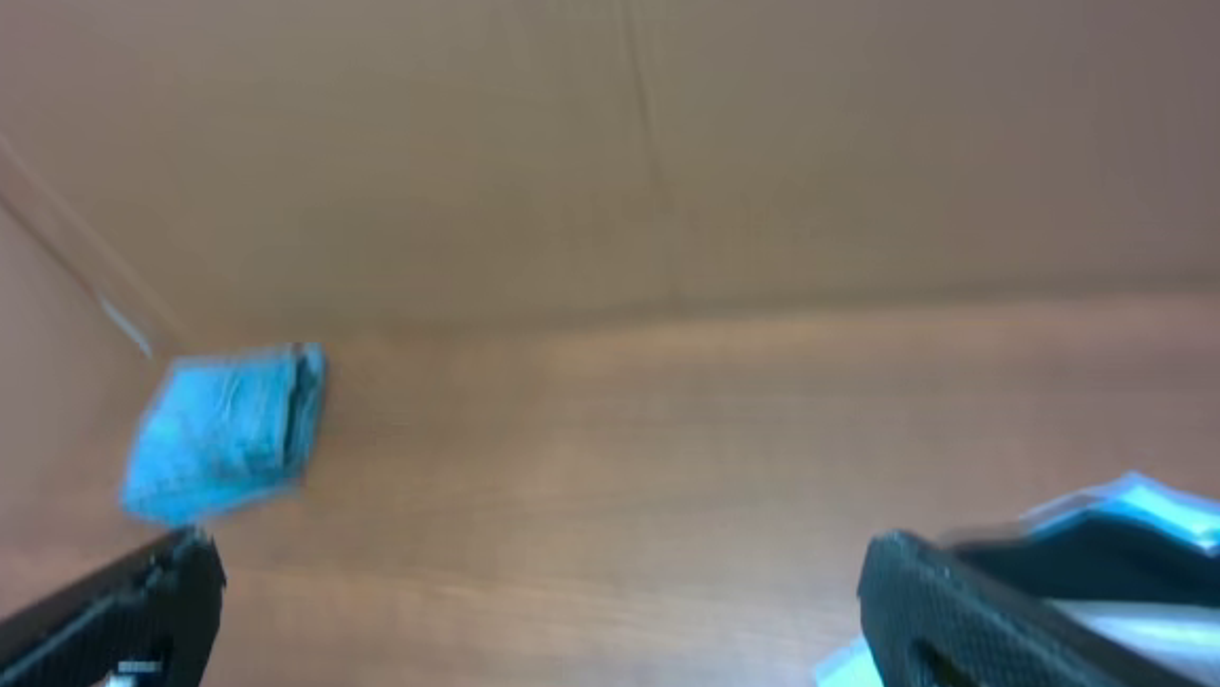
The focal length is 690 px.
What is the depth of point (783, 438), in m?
0.720
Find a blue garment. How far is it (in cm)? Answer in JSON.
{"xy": [233, 415], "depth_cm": 89.6}
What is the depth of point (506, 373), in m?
0.913
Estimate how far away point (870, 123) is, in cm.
67.8
